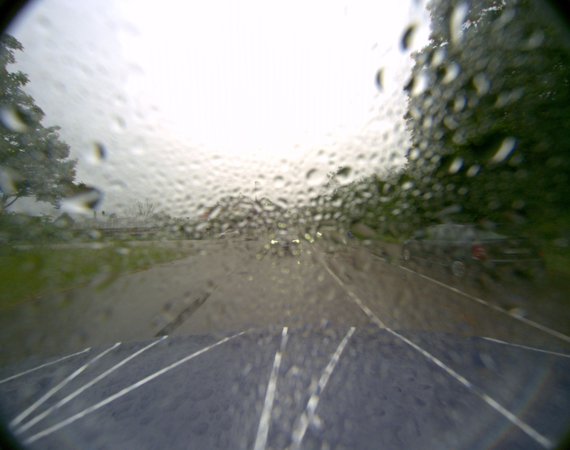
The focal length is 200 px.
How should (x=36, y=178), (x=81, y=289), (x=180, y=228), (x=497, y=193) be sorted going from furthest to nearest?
1. (x=180, y=228)
2. (x=36, y=178)
3. (x=497, y=193)
4. (x=81, y=289)

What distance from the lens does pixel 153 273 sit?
7.24 meters

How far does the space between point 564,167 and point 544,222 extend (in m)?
4.64

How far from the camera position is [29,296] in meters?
4.52

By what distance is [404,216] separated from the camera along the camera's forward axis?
1535 centimetres

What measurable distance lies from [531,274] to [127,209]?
162 feet

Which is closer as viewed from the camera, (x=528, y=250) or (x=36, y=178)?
(x=528, y=250)

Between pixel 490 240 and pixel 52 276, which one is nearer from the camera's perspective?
pixel 490 240

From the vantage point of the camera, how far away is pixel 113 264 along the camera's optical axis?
783cm

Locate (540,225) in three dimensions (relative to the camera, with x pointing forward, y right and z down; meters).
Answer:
(8.83, 11.23, -0.06)

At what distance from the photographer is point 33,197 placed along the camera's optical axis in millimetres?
12763

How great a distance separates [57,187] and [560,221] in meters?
25.4

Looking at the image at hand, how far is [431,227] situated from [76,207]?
24.2 m

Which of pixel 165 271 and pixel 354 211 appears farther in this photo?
pixel 354 211

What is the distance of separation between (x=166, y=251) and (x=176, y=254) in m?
0.63

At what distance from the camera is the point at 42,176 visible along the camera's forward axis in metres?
11.7

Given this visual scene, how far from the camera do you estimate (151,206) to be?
4006cm

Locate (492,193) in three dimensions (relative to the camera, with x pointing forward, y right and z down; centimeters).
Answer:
(987, 1018, -165)

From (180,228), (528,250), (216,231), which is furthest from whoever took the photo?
(216,231)

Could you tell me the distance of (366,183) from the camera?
27.2 m

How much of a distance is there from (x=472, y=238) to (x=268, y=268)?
6.28 m

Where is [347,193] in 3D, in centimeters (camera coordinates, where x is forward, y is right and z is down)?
(2926, 896, -500)

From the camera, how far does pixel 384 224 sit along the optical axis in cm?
1853
